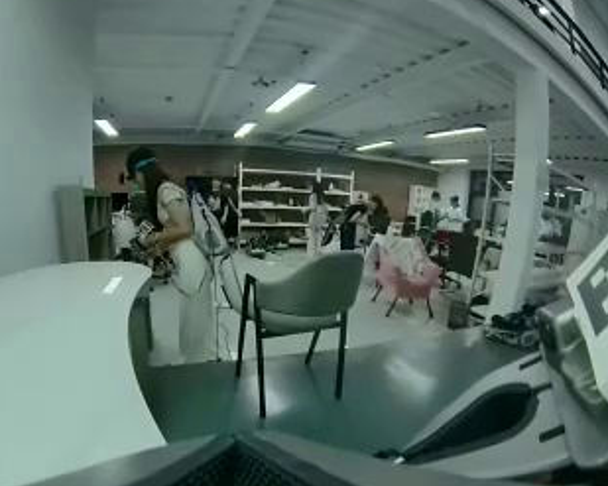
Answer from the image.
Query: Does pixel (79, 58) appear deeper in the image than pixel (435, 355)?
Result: No
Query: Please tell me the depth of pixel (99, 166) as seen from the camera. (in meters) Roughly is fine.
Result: Maybe 4.5 m.
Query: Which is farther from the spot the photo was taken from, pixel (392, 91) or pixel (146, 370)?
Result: Pixel (392, 91) lies farther out.
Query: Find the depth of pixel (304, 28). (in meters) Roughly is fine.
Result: Close to 2.6 m.
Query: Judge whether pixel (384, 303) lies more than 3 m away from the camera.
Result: Yes
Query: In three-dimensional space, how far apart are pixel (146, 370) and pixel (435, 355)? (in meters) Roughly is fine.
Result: Best guess: 2.0 m.
